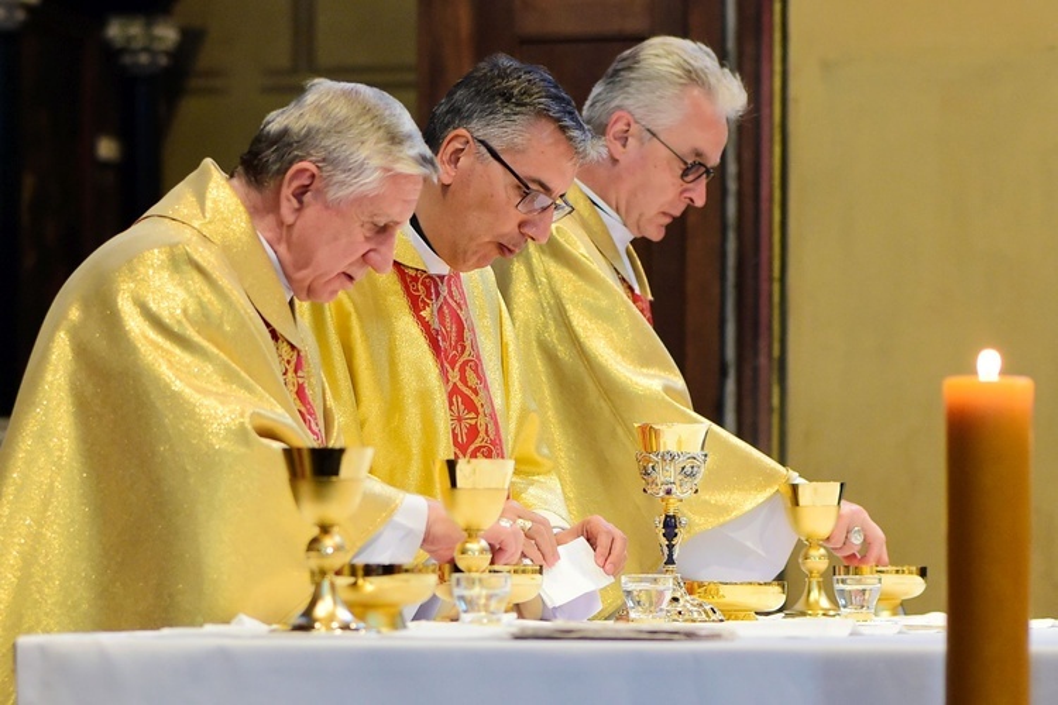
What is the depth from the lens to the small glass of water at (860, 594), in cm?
534.7
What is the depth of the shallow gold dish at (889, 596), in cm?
579.8
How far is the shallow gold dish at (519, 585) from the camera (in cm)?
487.1
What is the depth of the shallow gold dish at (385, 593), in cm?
407.1
